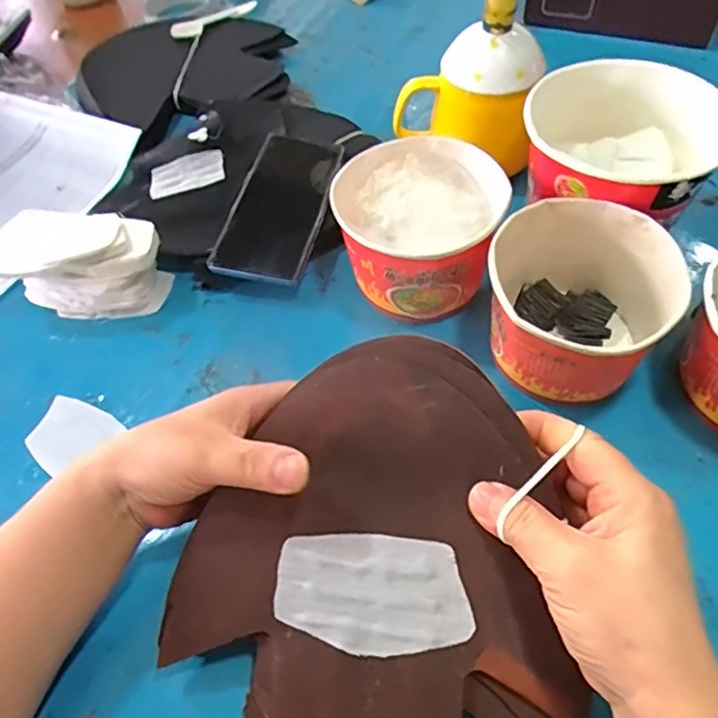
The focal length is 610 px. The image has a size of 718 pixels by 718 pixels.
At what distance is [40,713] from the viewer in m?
0.318

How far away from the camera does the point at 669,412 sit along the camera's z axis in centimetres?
39.5

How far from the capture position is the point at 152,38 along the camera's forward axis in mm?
638

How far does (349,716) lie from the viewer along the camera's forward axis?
28.5 cm

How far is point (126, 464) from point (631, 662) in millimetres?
238

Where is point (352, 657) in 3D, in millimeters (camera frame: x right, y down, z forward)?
(-3, 142, 289)

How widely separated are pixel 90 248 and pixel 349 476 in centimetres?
27.5

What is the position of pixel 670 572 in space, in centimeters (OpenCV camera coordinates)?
(12.3, 8.4, 23.9)

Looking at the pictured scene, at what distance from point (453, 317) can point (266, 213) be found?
17.2 centimetres

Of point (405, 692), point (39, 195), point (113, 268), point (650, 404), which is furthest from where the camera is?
point (39, 195)

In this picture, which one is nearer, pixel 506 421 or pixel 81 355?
pixel 506 421

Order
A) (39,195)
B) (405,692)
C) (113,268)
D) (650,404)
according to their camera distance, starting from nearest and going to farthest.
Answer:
(405,692), (650,404), (113,268), (39,195)

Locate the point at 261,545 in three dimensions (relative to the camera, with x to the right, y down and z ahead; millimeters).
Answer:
(-49, 95, 307)

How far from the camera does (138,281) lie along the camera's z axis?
1.530ft

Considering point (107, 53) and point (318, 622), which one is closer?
point (318, 622)

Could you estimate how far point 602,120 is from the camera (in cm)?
45.2

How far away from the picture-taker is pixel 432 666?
0.280m

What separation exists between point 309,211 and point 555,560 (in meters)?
0.331

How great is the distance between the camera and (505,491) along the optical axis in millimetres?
277

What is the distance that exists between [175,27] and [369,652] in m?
0.643

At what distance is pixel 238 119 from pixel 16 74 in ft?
0.930

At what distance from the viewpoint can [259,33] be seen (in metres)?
0.673
